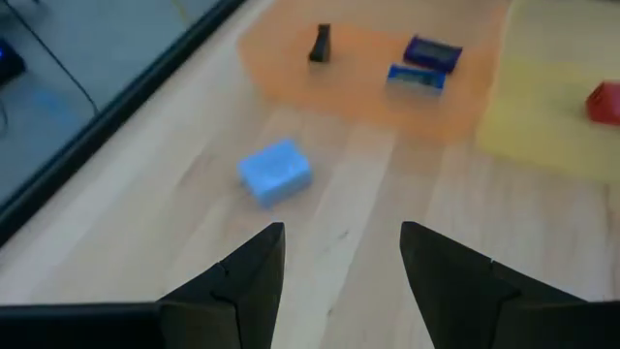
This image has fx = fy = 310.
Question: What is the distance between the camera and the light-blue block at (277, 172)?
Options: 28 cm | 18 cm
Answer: 28 cm

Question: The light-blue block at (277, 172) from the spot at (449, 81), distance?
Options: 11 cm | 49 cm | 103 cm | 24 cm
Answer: 24 cm

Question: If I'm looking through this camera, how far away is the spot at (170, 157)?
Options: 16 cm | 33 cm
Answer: 33 cm

